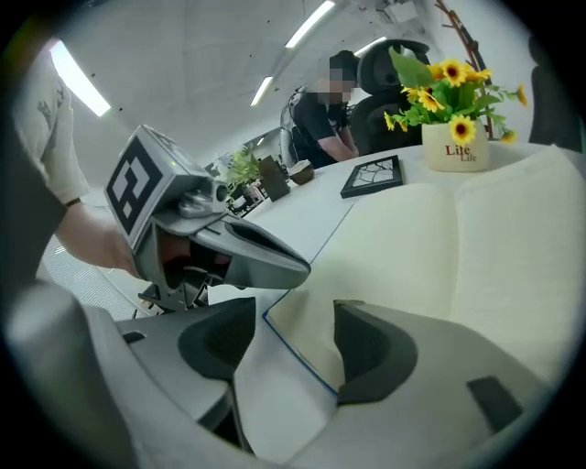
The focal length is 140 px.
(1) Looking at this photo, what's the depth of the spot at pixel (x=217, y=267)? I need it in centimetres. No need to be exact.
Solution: It's 11 cm away.
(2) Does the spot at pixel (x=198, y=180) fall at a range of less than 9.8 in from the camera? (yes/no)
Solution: Yes.
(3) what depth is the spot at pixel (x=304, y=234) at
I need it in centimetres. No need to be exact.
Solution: 23 cm from the camera.
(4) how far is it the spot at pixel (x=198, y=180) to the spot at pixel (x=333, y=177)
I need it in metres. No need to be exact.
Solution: Looks like 0.36 m.
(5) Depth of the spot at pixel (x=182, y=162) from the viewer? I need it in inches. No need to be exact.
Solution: Somewhere near 4 in.
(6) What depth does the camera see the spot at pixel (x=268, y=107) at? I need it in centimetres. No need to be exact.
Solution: It's roughly 378 cm from the lens.
